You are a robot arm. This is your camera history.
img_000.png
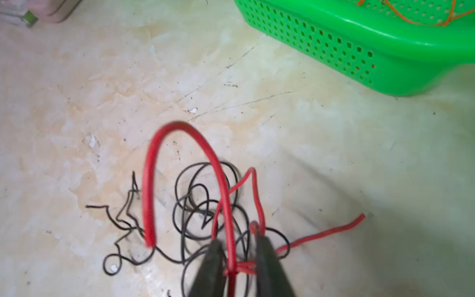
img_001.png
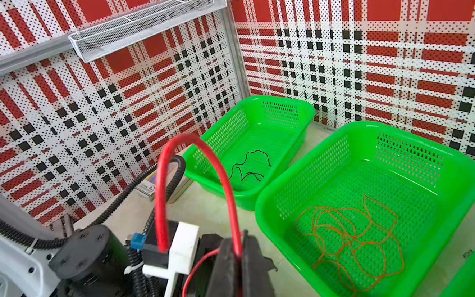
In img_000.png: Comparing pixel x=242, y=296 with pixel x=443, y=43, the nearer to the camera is pixel x=443, y=43.
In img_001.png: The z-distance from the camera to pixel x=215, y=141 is 0.745 m.
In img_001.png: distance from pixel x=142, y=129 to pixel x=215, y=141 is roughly 0.265 m
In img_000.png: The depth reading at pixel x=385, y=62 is 0.158 m.
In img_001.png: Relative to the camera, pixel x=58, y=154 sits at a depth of 0.685 m.
